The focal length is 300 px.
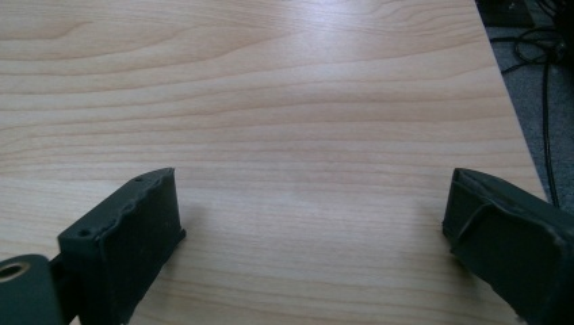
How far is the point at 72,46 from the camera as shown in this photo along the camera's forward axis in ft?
0.46

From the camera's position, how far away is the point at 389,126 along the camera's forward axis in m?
0.12

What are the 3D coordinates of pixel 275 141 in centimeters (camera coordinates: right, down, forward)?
(-0.4, -0.8, 11.4)

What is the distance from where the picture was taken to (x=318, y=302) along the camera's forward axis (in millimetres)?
88

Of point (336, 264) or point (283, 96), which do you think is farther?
point (283, 96)

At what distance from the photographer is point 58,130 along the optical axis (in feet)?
0.38

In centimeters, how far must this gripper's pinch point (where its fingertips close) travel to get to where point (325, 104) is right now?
3.3

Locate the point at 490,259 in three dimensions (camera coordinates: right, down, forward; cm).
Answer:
(4.8, 2.3, 6.8)

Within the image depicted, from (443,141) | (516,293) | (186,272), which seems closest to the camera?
(516,293)

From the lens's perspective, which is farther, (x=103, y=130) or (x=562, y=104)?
(x=562, y=104)

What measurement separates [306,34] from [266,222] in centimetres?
9.4

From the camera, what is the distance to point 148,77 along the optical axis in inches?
5.11

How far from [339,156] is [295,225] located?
0.03m

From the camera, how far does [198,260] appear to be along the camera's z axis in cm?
9.4

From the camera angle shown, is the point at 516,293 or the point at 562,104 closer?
the point at 516,293

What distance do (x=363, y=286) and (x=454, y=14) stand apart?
0.462 ft

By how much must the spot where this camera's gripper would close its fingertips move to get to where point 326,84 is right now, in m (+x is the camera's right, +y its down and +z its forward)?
(0.009, -0.040, 0.015)

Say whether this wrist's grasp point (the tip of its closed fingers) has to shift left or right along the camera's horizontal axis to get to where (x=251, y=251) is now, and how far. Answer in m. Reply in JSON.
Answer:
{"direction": "left", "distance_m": 0.020}

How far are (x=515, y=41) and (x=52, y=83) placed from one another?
56.28 inches

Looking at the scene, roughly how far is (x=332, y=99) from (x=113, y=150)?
89 mm

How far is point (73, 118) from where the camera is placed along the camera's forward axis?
12.0 cm

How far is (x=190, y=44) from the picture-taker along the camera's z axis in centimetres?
13.9

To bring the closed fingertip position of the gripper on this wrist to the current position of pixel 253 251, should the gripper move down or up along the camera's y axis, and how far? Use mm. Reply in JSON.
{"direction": "down", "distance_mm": 22}

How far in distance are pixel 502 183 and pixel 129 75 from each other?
144 mm

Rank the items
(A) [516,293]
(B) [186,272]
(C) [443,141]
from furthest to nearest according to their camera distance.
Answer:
(C) [443,141] → (B) [186,272] → (A) [516,293]

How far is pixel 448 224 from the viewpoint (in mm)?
89

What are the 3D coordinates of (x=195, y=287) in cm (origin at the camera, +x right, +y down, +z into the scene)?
(-2.8, 3.9, 9.0)
